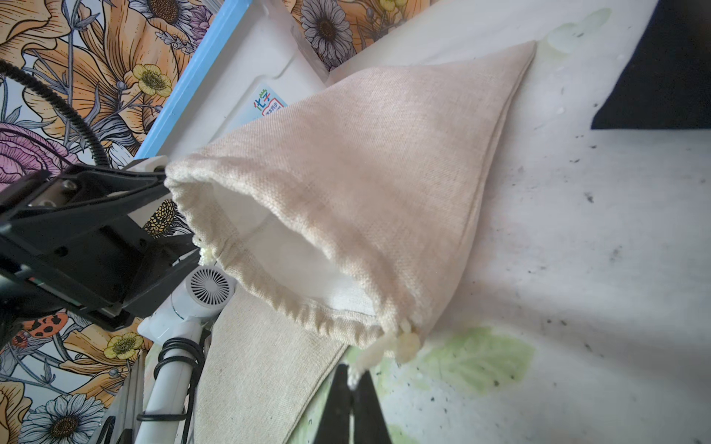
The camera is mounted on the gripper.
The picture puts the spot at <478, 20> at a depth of 255 millimetres.
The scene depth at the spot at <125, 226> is 187 millimetres.
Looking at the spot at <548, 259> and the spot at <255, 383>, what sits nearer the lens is the spot at <548, 259>.
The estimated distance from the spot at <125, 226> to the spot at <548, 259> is 275 millimetres.
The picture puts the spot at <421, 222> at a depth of 120 millimetres.
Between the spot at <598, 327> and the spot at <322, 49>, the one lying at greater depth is the spot at <322, 49>.
